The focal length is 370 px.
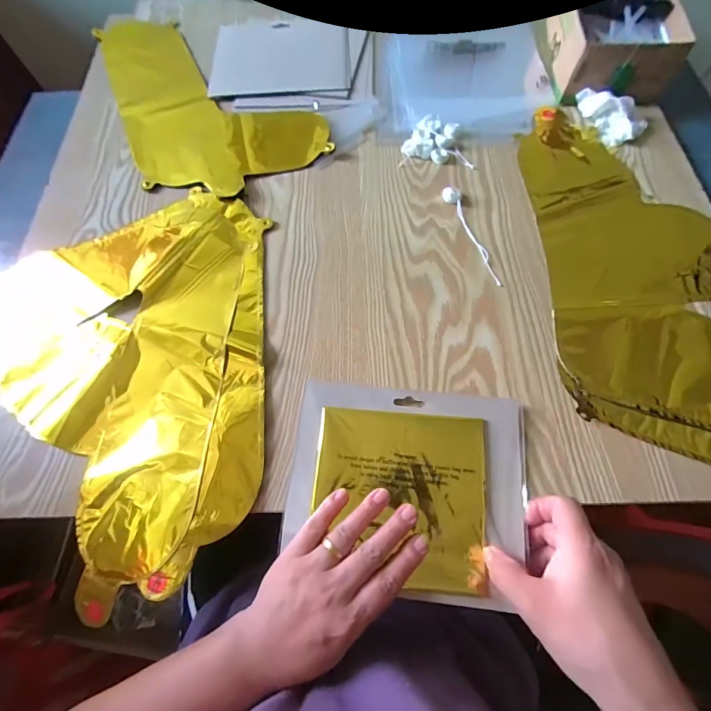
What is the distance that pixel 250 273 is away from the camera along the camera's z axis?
408 mm

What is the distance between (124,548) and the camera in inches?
11.90

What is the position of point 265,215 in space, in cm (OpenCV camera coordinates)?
(-10.9, -16.8, 44.6)

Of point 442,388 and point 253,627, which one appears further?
point 442,388

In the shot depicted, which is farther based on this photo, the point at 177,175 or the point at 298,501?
the point at 177,175

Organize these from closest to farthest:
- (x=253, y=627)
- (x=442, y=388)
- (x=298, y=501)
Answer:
(x=253, y=627) < (x=298, y=501) < (x=442, y=388)

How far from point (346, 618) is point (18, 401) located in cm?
36.0

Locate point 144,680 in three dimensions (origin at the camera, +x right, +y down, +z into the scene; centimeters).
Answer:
(-14.4, 22.2, 25.3)

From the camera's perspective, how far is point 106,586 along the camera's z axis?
298 mm

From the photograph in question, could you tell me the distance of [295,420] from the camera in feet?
1.118

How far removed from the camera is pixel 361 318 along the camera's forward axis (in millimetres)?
384

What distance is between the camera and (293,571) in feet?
0.872

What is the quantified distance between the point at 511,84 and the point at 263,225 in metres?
0.410

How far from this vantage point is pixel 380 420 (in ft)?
1.071

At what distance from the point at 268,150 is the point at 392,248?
224 mm

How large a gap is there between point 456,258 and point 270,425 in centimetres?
26.5

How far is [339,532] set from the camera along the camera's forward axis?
27.9 cm

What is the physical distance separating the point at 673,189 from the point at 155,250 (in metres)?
0.600

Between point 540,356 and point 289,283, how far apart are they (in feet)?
0.880

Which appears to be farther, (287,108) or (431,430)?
(287,108)

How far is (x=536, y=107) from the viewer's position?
506 mm

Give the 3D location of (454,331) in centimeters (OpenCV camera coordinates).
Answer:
(10.0, -2.4, 37.2)

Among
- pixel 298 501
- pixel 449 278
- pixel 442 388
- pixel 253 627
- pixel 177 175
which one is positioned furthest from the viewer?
pixel 177 175
